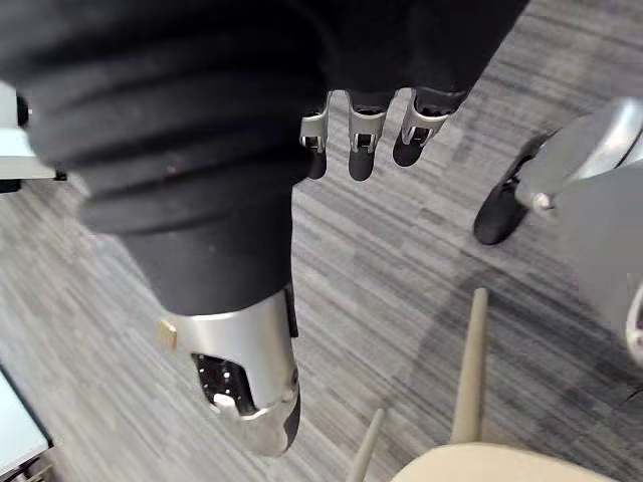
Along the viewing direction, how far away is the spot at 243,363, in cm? 9.4
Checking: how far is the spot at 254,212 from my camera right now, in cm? 8.3
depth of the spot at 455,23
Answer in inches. 3.2
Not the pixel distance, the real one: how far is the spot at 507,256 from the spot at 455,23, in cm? 58.6
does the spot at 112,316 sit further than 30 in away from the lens Yes.
